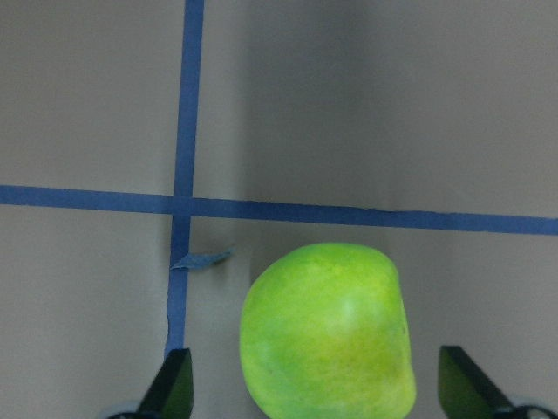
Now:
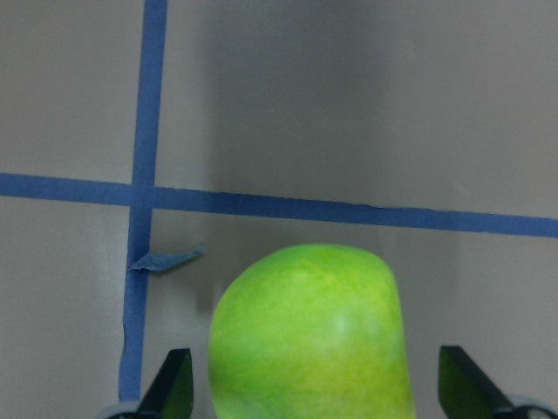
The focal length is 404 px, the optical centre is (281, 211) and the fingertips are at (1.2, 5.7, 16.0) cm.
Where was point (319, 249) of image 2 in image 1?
[331, 246]
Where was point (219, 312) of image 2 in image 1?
[248, 300]
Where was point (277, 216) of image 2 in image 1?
[297, 221]
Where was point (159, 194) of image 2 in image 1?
[196, 203]
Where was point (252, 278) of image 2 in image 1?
[274, 271]
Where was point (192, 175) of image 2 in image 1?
[224, 187]
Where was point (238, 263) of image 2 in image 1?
[264, 261]
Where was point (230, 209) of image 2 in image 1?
[257, 215]
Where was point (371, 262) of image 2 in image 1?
[375, 256]
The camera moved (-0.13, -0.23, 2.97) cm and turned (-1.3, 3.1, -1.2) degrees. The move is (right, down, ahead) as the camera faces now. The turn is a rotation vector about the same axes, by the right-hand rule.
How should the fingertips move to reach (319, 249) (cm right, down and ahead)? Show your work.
In image 1: (331, 246)
Lens distortion: small
Corrected for the turn = (331, 246) rotated by (1.3, -3.1, 1.2) degrees = (308, 237)
Parallax in y = 237 − 249 = -12 px
Pixels from centre = 237 − 211 = 26 px
Depth = (focal length × move down − pixels from centre × move ahead) / parallax = (404 × (-0.23) − 26 × 2.97) / (-12) = (-92.92 − 77.22) / (-12) = -170.14 / (-12) = 14.2 cm
Right of the camera = (x − centre x) × depth / focal length = (319 − 281) × 14.2 / 404 = 1.3 cm
Down from the camera = (y − centre y) × depth / focal length = (249 − 211) × 14.2 / 404 = 1.3 cm
Offset = (right, down, depth) − fingertips = (1.3, 1.3, 14.2) − (1.2, 5.7, 16.0) = (0.1, -4.4, -1.8) cm
Between the fingers? no
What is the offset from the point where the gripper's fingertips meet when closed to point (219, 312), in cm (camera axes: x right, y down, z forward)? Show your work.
In image 1: (248, 300)
Lens distortion: small
Corrected for the turn = (248, 300) rotated by (1.3, -3.1, 1.2) degrees = (224, 290)
Parallax in y = 290 − 312 = -22 px
Pixels from centre = 290 − 211 = 79 px
Depth = (focal length × move down − pixels from centre × move ahead) / parallax = (404 × (-0.23) − 79 × 2.97) / (-22) = (-92.92 − 234.63) / (-22) = -327.55 / (-22) = 14.9 cm
Right of the camera = (x − centre x) × depth / focal length = (219 − 281) × 14.9 / 404 = -2.3 cm
Down from the camera = (y − centre y) × depth / focal length = (312 − 211) × 14.9 / 404 = 3.7 cm
Offset = (right, down, depth) − fingertips = (-2.3, 3.7, 14.9) − (1.2, 5.7, 16.0) = (-3.5, -2.0, -1.1) cm
Between the fingers? no
